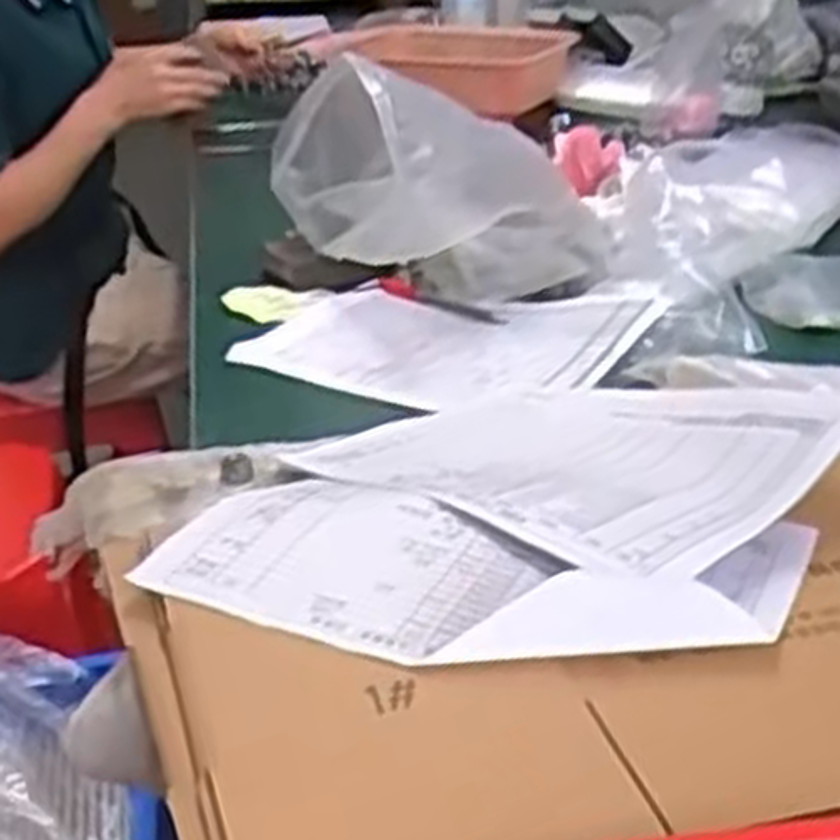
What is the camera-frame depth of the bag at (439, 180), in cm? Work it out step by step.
Edge pixels: (278, 131), (605, 272)
Physical size parallel to the image plane ≈ 28.8 cm
Apparent size = √((605 − 278)² + (272 − 131)²) = 356 px
Focal length ≈ 1330 px
Distance = focal length × physical size ÷ apparent size = 1330 × 28.8 ÷ 356 = 107.6 cm
